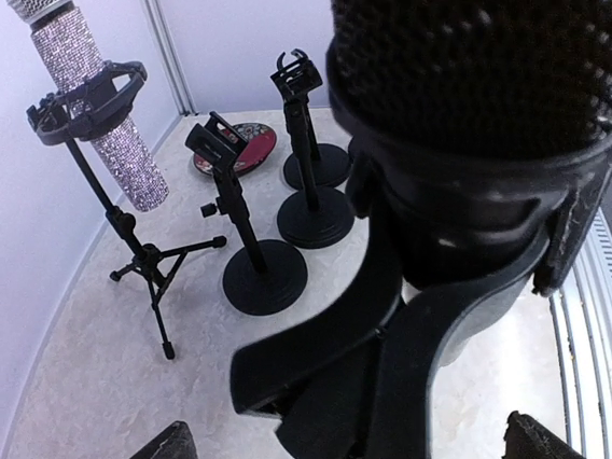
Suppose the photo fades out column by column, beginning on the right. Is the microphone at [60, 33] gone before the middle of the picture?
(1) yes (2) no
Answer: 2
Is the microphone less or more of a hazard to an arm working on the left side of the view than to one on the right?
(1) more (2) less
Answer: 1
